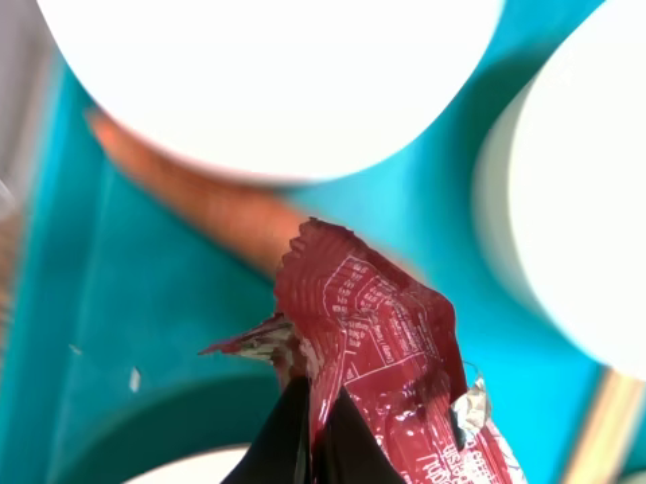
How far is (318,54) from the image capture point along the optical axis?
0.119m

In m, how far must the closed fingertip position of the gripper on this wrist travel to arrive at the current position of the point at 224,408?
0.077

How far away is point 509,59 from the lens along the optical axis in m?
0.175

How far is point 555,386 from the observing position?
17.9 centimetres

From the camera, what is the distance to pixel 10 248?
0.151m

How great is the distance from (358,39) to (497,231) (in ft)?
0.233

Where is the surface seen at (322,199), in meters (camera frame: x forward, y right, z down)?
(0.164, 0.000, -0.016)

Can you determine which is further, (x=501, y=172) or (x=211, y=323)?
(x=211, y=323)

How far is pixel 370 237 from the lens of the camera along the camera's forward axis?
16.7 cm

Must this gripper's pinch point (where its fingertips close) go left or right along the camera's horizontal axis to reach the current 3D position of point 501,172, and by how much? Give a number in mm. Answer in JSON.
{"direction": "right", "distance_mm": 54}

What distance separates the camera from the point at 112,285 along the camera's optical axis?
0.153m

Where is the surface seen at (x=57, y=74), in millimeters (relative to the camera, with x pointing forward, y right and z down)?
(135, -84, -53)

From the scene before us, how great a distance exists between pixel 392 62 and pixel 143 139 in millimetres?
70

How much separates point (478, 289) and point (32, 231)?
16.0 cm

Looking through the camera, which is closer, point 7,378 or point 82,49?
point 82,49

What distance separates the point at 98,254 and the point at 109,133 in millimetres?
42

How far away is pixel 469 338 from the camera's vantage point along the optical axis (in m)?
0.173

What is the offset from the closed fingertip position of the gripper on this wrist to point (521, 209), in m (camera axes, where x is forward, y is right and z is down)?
(0.027, 0.057, -0.043)

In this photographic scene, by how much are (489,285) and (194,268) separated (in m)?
0.114

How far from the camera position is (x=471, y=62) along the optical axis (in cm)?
12.3

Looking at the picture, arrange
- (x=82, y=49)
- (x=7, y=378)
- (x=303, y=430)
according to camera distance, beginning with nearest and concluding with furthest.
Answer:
1. (x=303, y=430)
2. (x=82, y=49)
3. (x=7, y=378)

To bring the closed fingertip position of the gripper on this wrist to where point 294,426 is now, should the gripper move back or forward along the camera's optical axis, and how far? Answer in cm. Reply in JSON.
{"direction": "back", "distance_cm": 2.6}

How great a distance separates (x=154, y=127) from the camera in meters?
0.113

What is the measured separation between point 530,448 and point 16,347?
0.194m

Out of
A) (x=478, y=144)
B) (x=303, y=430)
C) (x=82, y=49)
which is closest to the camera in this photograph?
(x=303, y=430)

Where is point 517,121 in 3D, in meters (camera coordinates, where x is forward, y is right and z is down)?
(0.124, 0.055, -0.034)

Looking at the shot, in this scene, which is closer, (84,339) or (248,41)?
(248,41)
